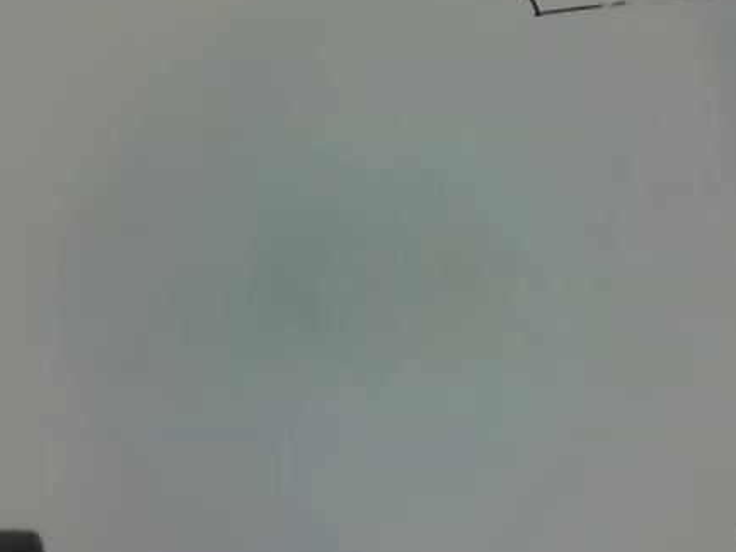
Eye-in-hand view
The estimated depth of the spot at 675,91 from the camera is 0.52 metres.
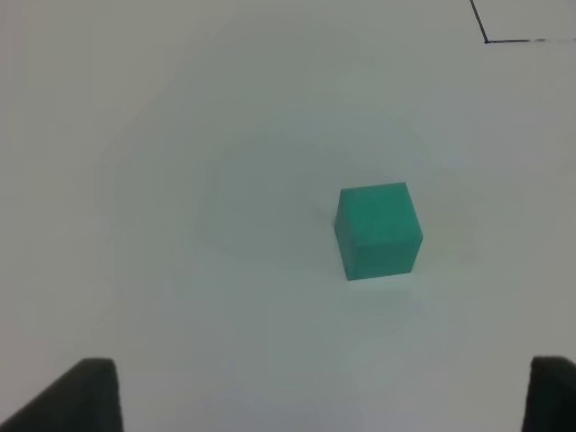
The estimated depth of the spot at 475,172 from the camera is 0.46 metres.
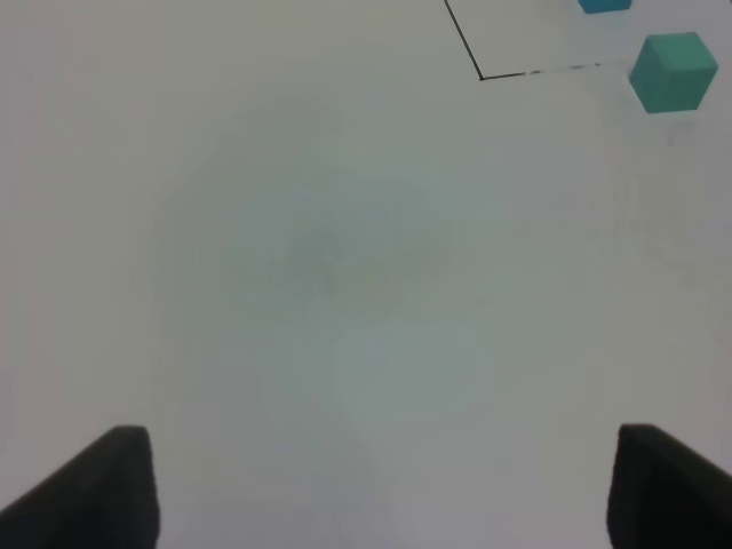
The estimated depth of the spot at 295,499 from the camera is 0.34 metres.
